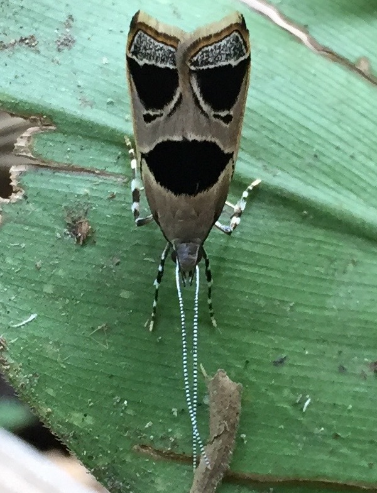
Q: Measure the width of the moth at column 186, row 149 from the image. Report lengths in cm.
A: roughly 0.6 centimeters
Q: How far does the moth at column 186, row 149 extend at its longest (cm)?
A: roughly 2.2 centimeters
